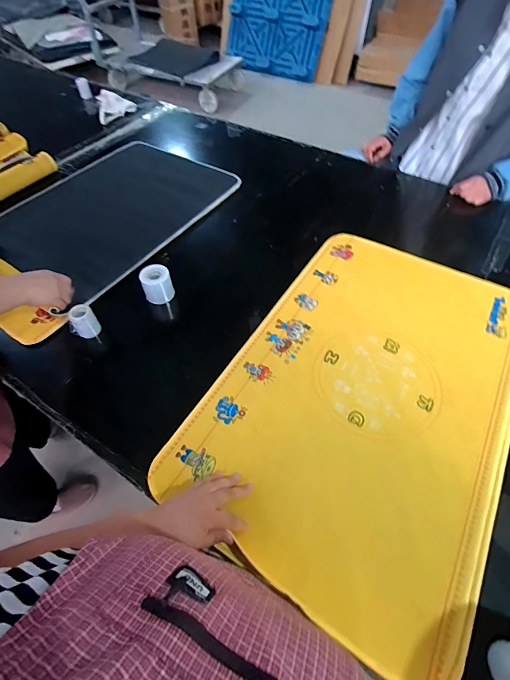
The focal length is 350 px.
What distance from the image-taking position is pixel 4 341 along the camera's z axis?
2.532 ft

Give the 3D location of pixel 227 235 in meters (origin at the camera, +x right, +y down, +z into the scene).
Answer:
(-0.078, -0.296, 0.990)

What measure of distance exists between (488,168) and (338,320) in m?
0.784

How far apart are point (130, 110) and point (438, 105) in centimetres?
123.0

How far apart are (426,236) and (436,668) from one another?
4.049 feet

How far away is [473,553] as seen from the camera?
1.707 feet

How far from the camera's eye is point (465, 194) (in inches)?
42.19

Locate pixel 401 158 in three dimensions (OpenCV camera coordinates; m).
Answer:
(0.513, -0.637, 1.228)

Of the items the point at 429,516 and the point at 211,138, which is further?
the point at 211,138

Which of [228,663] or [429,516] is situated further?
[429,516]

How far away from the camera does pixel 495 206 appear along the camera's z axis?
44.95 inches

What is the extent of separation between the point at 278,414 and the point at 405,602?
326mm

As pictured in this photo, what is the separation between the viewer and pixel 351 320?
0.788m

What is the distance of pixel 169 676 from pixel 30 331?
0.763 meters

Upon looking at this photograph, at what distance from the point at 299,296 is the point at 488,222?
819 millimetres

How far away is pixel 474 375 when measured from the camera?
2.309 ft

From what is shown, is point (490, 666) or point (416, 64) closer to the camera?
point (490, 666)

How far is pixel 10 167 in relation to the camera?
3.667 ft

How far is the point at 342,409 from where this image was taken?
25.80 inches

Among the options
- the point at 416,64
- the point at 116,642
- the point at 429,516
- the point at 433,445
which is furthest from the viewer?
the point at 416,64

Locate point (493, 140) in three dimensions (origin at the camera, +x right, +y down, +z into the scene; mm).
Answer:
(706, -590, 1035)

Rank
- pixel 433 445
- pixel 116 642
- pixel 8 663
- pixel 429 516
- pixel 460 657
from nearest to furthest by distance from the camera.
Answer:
pixel 8 663 → pixel 116 642 → pixel 460 657 → pixel 429 516 → pixel 433 445

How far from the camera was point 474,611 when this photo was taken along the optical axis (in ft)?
1.571
